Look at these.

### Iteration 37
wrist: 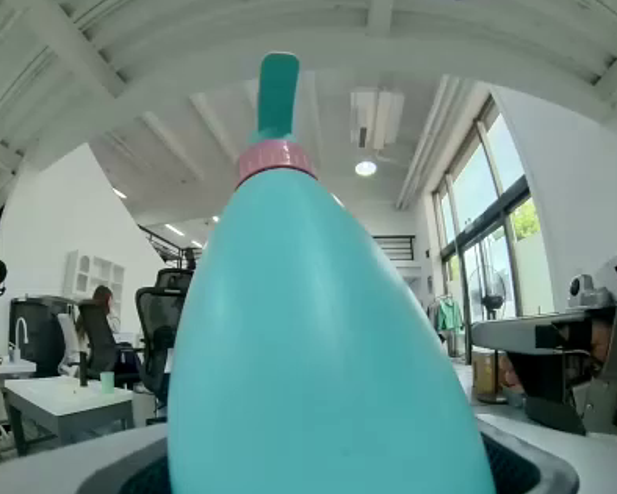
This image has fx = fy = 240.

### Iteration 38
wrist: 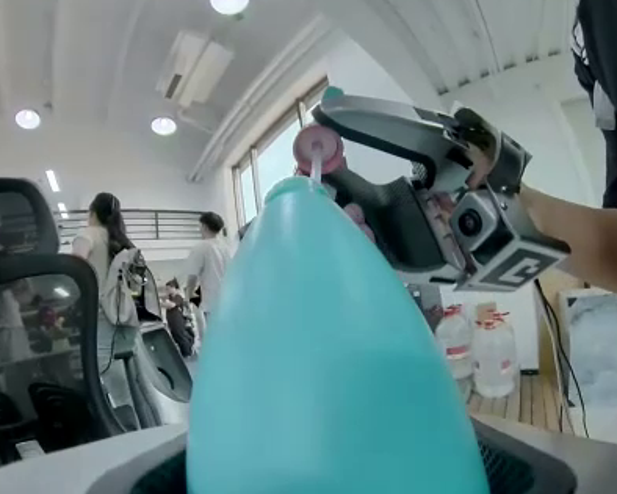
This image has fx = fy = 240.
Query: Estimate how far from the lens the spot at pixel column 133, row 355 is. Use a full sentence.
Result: The range from the camera to the spot at pixel column 133, row 355 is 2.3 ft.
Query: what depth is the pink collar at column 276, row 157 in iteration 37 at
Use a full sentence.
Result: By my estimate, the pink collar at column 276, row 157 in iteration 37 is 0.4 ft from the camera.
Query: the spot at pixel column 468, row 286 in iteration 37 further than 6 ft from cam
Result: yep
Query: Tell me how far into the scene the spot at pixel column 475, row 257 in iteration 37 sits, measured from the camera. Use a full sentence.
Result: The spot at pixel column 475, row 257 in iteration 37 sits 12.8 ft from the camera.
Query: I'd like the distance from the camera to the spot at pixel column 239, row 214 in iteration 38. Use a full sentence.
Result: Along the camera's viewing axis, the spot at pixel column 239, row 214 in iteration 38 is 18.8 ft out.
